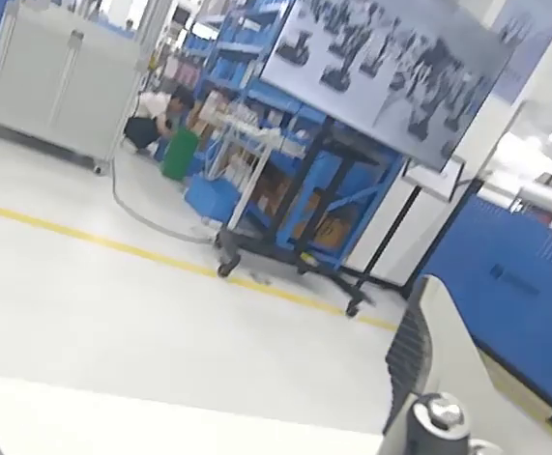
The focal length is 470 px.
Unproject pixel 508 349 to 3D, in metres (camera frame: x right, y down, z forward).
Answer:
(1.528, 0.808, 3.272)

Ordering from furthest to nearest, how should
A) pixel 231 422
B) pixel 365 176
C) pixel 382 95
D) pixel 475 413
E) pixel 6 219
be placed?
pixel 365 176, pixel 382 95, pixel 6 219, pixel 231 422, pixel 475 413

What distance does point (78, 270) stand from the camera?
182.8 centimetres

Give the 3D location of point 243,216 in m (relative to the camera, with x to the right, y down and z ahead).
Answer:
(-0.257, -0.081, 3.633)

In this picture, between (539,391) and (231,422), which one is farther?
(539,391)

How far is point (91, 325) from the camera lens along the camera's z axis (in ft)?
5.037

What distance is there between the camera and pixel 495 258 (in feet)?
11.612

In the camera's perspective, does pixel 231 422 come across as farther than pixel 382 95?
No

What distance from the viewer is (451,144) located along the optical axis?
3.009 meters

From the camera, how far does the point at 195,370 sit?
63.61 inches

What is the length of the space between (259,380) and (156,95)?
11.381 ft

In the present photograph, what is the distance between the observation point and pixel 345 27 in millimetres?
2475

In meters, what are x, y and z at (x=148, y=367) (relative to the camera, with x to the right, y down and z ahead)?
(-0.422, 0.470, 1.482)

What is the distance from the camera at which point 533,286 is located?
10.760ft

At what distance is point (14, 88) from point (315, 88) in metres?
2.032

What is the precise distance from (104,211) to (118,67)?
1.209 metres

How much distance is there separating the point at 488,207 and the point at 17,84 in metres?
3.487

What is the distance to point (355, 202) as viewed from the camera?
3.499 meters

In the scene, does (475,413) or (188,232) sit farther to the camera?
(188,232)

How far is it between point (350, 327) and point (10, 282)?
75.12 inches

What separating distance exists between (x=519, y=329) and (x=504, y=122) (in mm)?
1491

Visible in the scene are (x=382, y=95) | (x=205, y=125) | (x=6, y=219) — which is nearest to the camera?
(x=6, y=219)

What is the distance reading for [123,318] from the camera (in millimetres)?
1680
